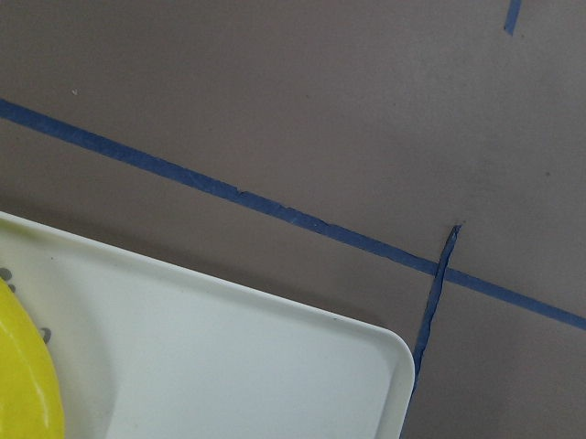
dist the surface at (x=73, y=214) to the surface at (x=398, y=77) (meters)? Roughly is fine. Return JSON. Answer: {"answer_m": 0.24}
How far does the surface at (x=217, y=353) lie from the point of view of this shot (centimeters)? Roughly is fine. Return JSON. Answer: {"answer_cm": 27}
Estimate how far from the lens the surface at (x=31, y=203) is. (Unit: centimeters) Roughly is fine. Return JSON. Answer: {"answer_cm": 24}
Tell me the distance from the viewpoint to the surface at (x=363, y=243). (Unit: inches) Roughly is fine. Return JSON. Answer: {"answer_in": 12}
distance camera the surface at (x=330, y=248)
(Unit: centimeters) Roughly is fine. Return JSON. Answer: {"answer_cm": 29}
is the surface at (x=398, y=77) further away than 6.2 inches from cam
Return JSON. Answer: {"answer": true}
